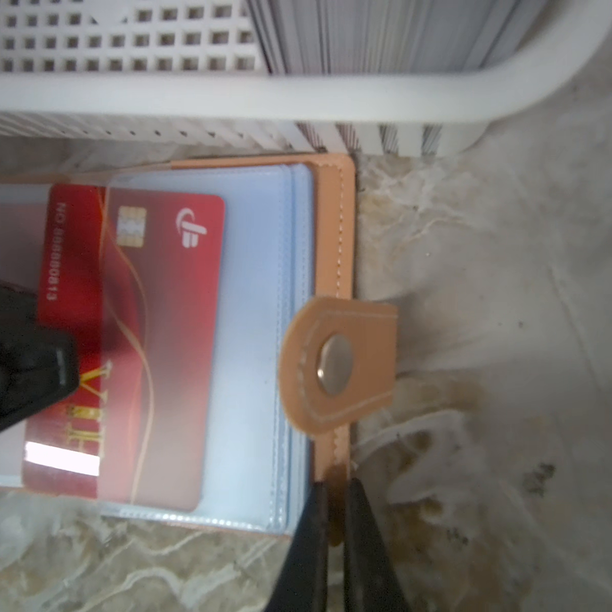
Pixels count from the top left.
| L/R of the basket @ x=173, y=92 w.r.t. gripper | left |
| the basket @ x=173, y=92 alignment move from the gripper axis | 32 millimetres left / 92 millimetres up |
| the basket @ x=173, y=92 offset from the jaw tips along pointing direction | 13 millimetres |
